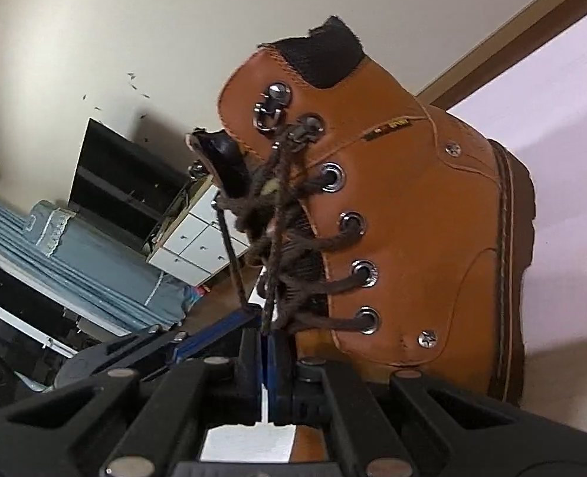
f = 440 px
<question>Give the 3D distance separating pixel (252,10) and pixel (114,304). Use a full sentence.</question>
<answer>In the real scene, pixel (252,10) and pixel (114,304) are separated by 2.9 m, point to point.</answer>
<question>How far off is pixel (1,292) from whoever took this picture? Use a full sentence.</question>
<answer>Measured from the camera, pixel (1,292) is 3.6 m away.</answer>
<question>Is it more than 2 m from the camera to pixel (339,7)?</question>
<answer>Nope.</answer>
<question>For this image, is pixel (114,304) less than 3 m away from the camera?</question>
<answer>Nope.</answer>
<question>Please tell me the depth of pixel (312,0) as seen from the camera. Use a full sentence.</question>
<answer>The range from the camera to pixel (312,0) is 1.7 m.</answer>
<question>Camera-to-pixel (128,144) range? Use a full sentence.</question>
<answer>The depth at pixel (128,144) is 2.6 m.</answer>
